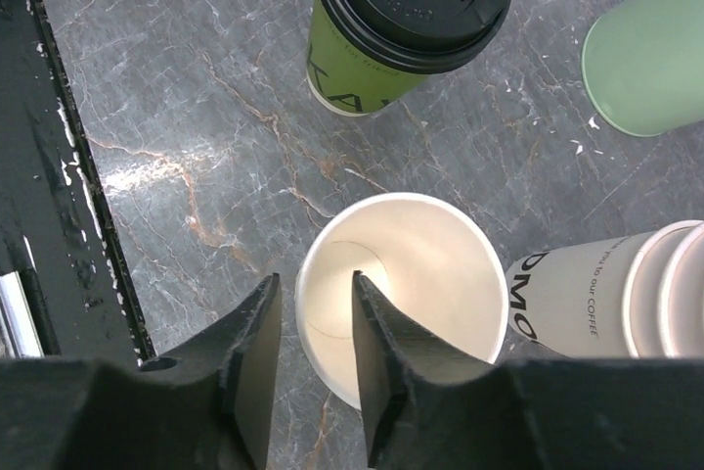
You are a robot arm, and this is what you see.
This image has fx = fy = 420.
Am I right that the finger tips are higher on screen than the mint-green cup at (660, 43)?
No.
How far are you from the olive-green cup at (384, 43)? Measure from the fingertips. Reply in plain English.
Straight-line range from the fingertips to the olive-green cup at (384, 43): 10.3 centimeters.
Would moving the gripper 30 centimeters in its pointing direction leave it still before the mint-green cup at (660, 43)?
No.
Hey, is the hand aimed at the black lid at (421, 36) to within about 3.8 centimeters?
No.
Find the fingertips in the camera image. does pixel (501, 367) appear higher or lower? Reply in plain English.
In the camera image, pixel (501, 367) appears lower than the fingertips.
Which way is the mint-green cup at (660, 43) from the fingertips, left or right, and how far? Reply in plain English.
The side offset from the fingertips to the mint-green cup at (660, 43) works out to 22.1 centimeters to the right.
